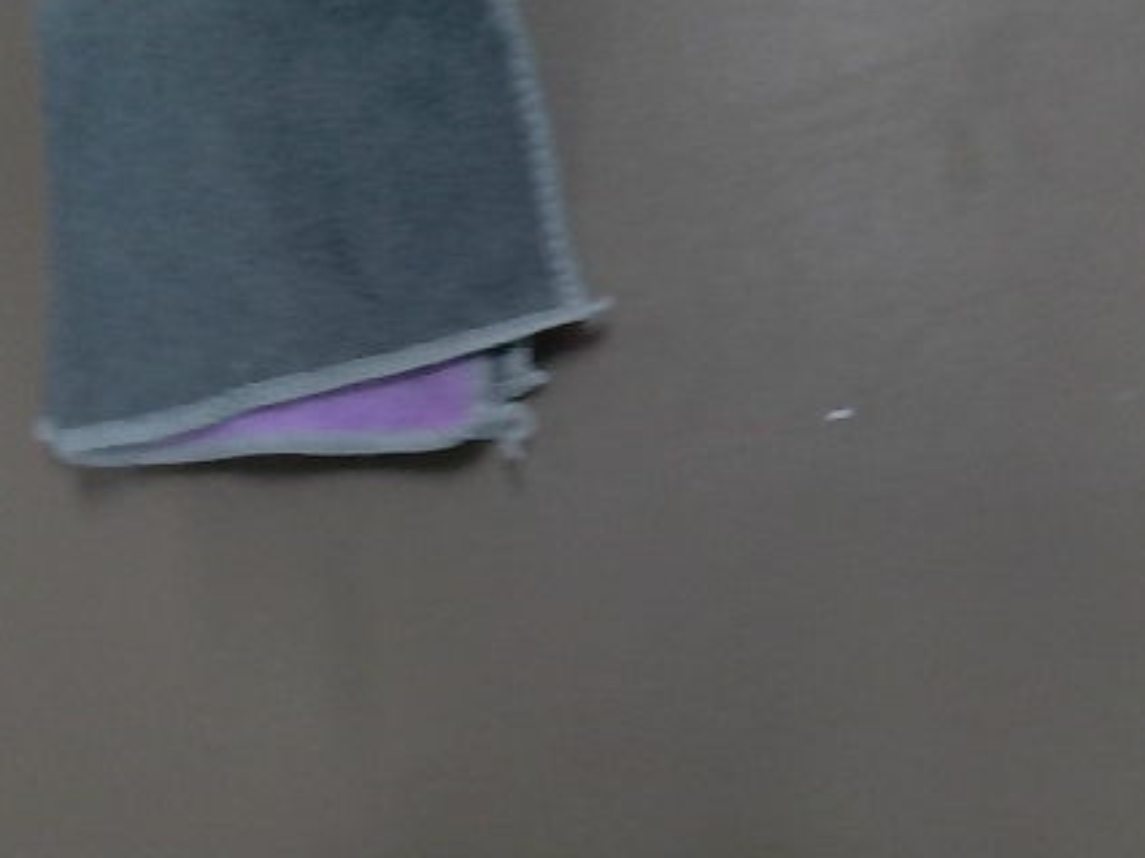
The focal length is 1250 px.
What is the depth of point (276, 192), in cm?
30.9
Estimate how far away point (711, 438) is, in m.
0.295
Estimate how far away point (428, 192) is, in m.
0.303
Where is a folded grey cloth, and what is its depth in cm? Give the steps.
Position in the image: (295, 206)
Edge pixels: (49, 221), (565, 221)
Size in the image = 565 − 49 = 516 px
Physical size ≈ 13.5 cm
Distance from the camera = focal length × physical size ÷ size in the image = 1250 × 13.5 ÷ 516 = 32.7 cm
